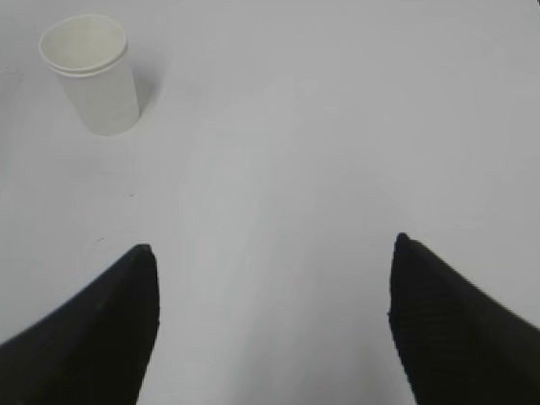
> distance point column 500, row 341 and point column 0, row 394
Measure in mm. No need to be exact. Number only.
73
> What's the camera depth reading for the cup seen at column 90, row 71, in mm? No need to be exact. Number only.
378
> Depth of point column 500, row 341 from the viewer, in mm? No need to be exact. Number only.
76
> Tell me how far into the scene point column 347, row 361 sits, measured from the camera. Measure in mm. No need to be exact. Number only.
333
